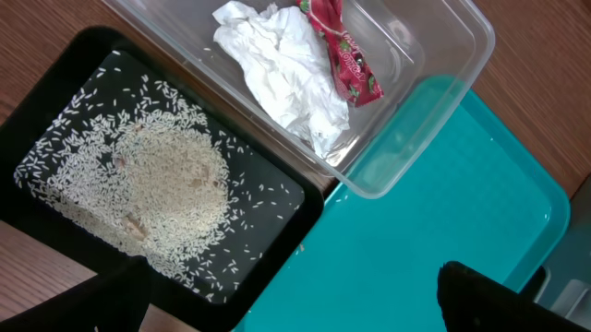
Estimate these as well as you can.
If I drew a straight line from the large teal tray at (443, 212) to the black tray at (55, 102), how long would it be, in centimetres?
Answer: 44.4 cm
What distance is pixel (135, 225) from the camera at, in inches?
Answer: 12.1 in
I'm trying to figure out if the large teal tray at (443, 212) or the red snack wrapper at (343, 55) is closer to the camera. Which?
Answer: the red snack wrapper
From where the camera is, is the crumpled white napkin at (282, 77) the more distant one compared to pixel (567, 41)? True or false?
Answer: false
